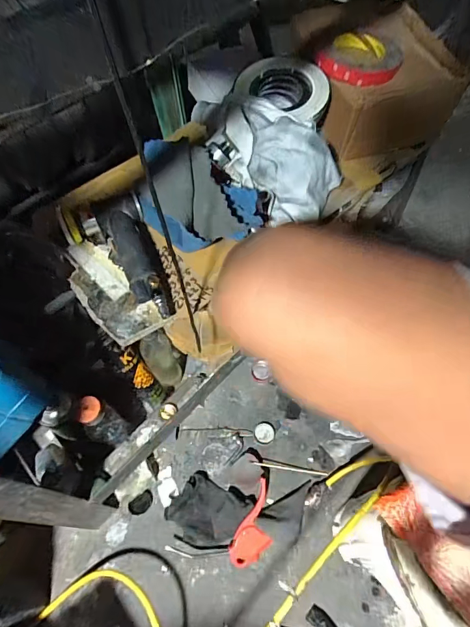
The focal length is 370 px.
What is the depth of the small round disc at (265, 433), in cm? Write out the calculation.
Edges: (264, 421), (264, 444)
True size across the line of sight ≈ 4.4 cm
Apparent size = 444 − 421 = 23 px
Distance = focal length × true size / apparent size = 370 × 4.4 / 23 = 70.8 cm
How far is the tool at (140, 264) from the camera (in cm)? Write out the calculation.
Edges: (115, 210), (165, 318)
True size across the line of sight ≈ 15.0 cm
Apparent size = √((165 − 115)² + (318 − 210)²) = 119 px
Distance = focal length × true size / apparent size = 370 × 15.0 / 119 = 46.6 cm
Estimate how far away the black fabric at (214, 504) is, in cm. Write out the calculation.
Edges: (235, 487), (196, 547)
True size across the line of sight ≈ 12.2 cm
Apparent size = √((235 − 196)² + (547 − 487)²) = 72 px
Distance = focal length × true size / apparent size = 370 × 12.2 / 72 = 62.7 cm
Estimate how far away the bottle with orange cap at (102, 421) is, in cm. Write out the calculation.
Edges: (82, 398), (124, 440)
True size across the line of sight ≈ 9.5 cm
Apparent size = √((124 − 82)² + (440 − 398)²) = 59 px
Distance = focal length × true size / apparent size = 370 × 9.5 / 59 = 59.6 cm
